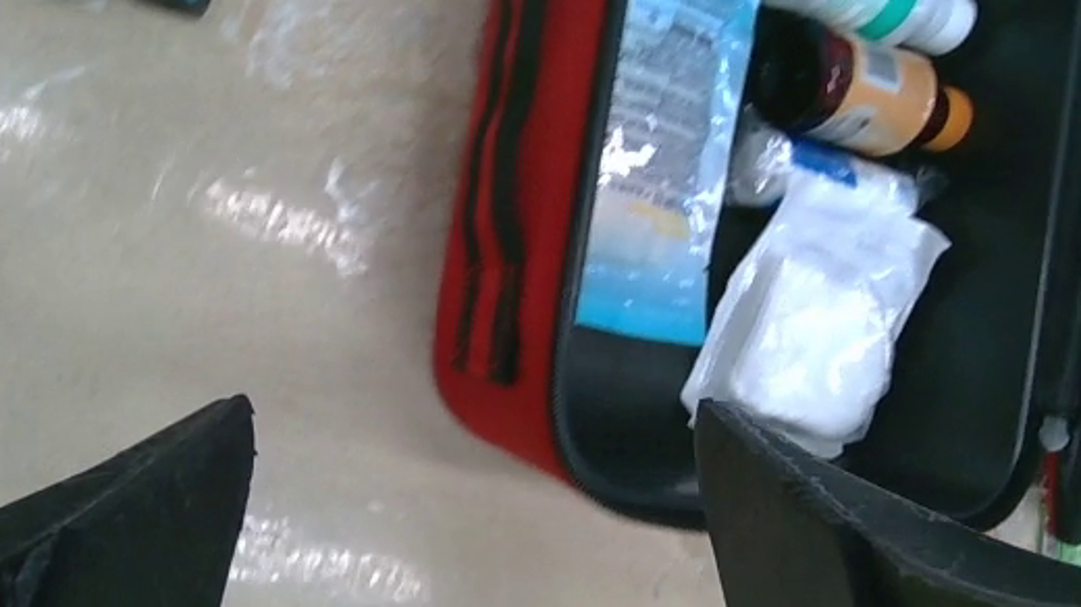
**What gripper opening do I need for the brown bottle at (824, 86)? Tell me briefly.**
The real-world width of the brown bottle at (824, 86) is close to 0.039 metres.

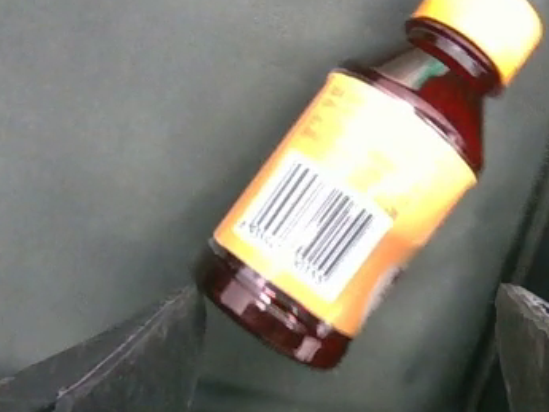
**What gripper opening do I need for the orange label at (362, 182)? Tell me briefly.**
The real-world width of the orange label at (362, 182) is close to 0.040 metres.

